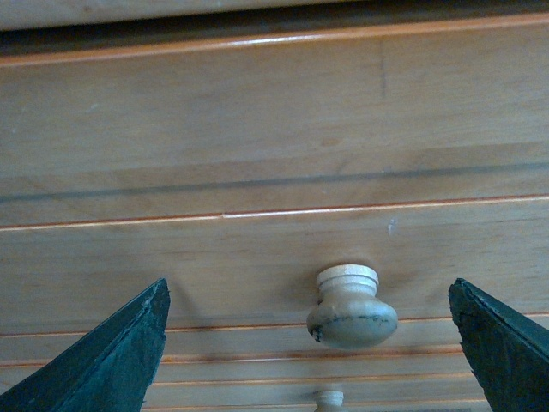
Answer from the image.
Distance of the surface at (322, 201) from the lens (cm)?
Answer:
7.9 centimeters
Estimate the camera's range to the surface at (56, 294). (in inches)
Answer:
4.4 inches
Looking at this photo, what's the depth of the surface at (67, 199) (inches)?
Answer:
3.1 inches
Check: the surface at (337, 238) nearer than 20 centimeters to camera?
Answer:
Yes
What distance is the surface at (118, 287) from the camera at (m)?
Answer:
0.108 meters
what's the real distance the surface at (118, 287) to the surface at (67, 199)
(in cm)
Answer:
4.0 centimeters
